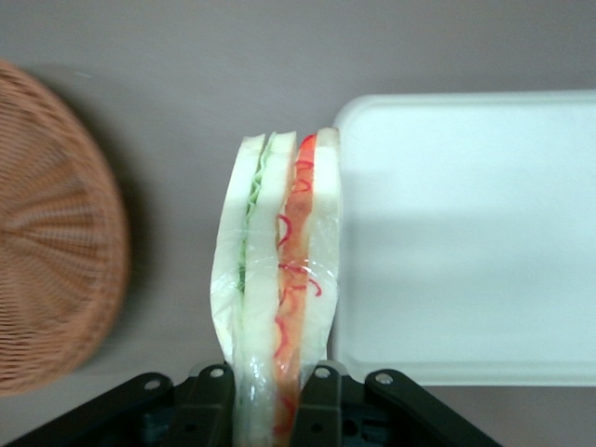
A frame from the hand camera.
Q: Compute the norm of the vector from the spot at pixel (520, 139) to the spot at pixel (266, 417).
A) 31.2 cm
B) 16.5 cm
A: A
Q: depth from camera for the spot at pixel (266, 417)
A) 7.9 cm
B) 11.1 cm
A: B
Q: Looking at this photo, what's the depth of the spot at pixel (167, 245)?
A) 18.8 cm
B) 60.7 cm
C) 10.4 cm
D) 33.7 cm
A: D
